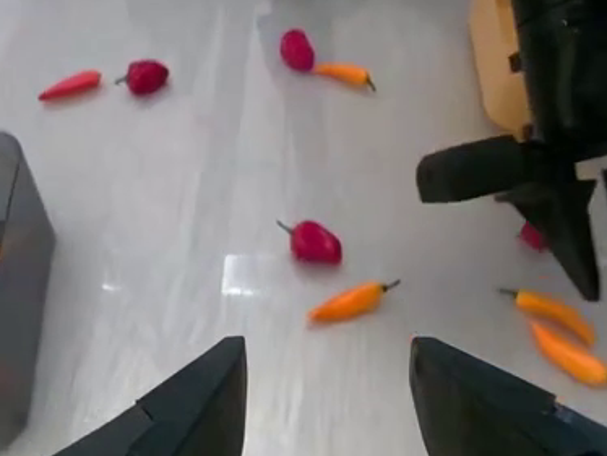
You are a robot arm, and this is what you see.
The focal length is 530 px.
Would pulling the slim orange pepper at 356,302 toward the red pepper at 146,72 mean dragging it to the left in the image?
yes
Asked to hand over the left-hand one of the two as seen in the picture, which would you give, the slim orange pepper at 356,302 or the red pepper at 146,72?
the red pepper
